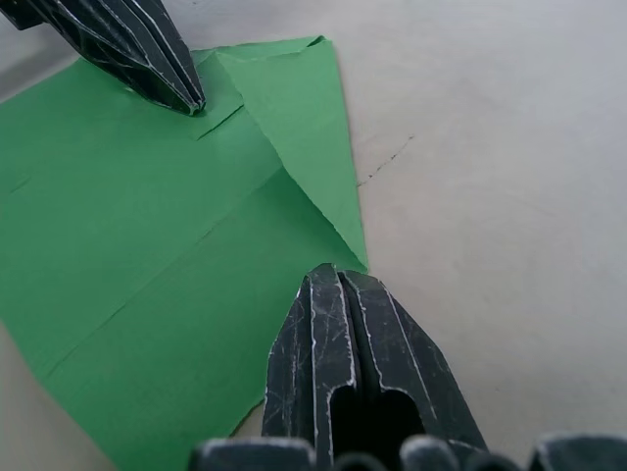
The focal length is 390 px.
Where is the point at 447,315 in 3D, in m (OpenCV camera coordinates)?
(0.034, 0.021, 0.098)

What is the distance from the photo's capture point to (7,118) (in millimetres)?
142

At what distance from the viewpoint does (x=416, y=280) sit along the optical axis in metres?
0.103

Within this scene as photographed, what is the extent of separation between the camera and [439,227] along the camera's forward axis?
0.364ft

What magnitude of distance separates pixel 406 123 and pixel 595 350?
85mm

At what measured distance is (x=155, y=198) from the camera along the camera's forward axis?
0.119 m

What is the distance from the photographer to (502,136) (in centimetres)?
12.6

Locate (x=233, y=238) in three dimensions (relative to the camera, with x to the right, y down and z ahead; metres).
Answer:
(-0.023, 0.002, 0.111)

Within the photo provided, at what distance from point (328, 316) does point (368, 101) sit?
9.3 centimetres

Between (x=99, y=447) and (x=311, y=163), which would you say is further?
(x=311, y=163)

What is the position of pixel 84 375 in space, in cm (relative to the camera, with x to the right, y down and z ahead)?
(-5.6, 3.5, 9.3)

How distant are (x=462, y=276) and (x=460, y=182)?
32 millimetres

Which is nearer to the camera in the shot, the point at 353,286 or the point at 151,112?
the point at 353,286

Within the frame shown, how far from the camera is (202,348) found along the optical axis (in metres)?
0.095

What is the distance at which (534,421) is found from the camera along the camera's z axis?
3.30 inches

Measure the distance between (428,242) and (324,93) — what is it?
0.064 m

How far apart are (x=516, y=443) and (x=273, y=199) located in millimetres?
86

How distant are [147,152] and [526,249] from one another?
0.123m

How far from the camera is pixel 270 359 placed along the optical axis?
0.211ft

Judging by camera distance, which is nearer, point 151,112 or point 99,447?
point 99,447

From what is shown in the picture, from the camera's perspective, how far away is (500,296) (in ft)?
0.325
